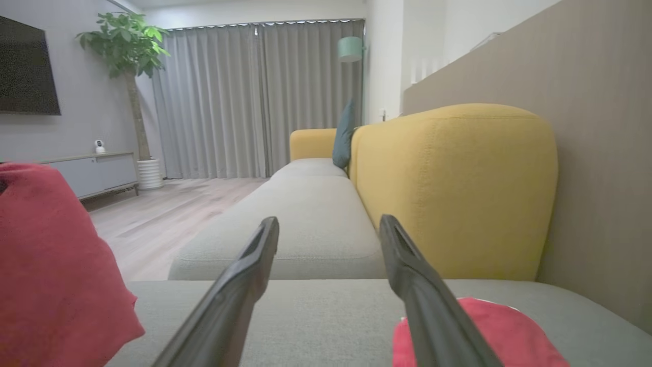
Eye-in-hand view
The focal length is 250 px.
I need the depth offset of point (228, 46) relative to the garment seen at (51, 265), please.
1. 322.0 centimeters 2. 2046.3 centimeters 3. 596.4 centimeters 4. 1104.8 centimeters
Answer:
1.
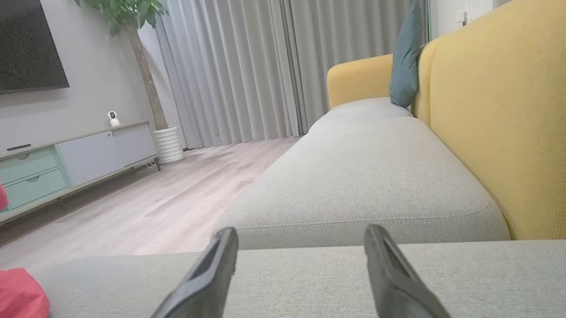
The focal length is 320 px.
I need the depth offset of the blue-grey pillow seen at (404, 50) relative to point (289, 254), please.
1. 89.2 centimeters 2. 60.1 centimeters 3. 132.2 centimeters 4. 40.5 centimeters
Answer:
3.
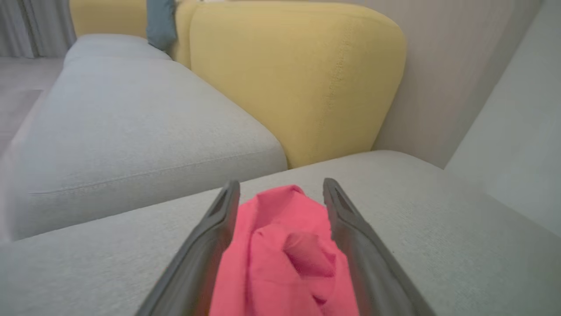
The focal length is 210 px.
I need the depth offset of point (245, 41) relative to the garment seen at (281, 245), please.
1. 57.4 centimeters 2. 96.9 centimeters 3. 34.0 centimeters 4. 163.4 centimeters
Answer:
1.
